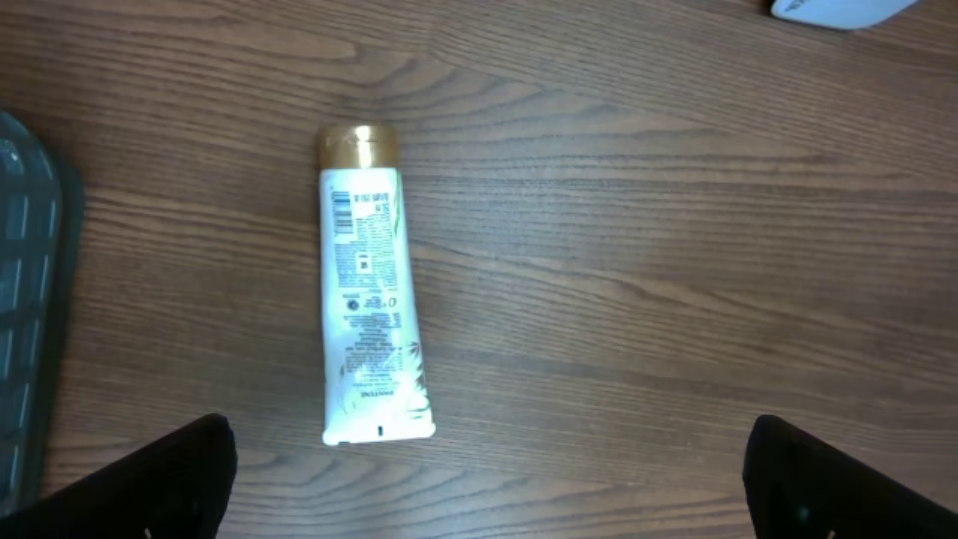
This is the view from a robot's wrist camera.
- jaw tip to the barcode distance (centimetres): 23
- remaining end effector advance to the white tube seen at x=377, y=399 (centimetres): 18
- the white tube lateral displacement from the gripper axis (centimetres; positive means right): -7
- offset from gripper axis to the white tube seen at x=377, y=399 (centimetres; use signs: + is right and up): -7, -15
